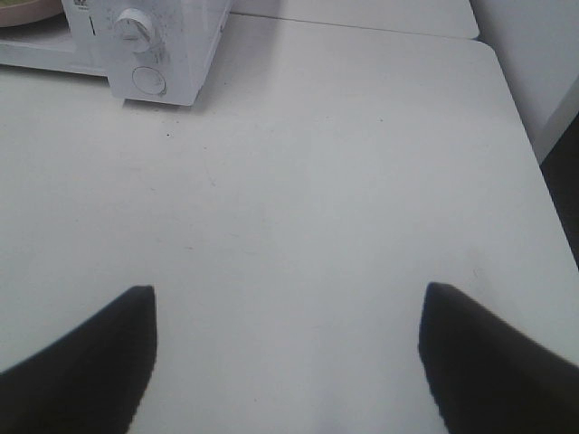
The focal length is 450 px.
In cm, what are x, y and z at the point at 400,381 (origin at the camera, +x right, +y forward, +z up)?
(8.3, 34.2, -13.7)

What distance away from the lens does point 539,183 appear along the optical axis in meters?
0.49

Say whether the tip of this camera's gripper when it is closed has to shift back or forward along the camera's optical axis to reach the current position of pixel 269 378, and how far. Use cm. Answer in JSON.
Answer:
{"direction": "forward", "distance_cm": 21.7}

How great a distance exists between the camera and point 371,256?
0.41m

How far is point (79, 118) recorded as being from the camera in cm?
51.0

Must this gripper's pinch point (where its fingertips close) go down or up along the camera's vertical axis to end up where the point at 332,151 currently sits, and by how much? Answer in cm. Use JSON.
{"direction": "up", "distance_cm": 8.5}

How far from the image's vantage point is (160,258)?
1.310 feet

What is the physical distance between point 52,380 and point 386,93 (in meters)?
0.56

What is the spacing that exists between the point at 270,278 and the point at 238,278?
0.03 meters

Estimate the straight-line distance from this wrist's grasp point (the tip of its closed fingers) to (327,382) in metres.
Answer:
0.24

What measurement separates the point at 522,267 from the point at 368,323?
161 millimetres

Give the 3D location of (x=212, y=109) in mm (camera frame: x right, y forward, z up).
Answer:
(-91, 536, 106)

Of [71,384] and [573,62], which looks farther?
[573,62]

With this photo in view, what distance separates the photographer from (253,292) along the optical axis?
38.2 centimetres

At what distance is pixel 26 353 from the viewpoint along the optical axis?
340mm

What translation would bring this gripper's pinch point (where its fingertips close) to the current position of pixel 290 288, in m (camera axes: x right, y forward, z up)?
(0.001, 0.266, -0.045)

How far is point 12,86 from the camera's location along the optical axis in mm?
537

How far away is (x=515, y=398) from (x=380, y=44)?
2.086 feet

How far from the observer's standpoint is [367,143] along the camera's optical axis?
0.51 meters

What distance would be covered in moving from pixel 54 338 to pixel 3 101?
313 mm

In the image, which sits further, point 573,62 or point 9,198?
point 573,62

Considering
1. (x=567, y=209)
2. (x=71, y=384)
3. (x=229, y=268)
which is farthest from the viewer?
(x=567, y=209)

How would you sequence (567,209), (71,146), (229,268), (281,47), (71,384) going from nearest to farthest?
(71,384) → (229,268) → (71,146) → (567,209) → (281,47)

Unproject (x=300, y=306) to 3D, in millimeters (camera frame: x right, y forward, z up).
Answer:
(10, 376, -90)

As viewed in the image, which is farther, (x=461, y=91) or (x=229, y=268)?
(x=461, y=91)

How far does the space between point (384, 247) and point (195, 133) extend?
9.56 inches

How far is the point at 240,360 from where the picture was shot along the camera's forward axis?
345 millimetres
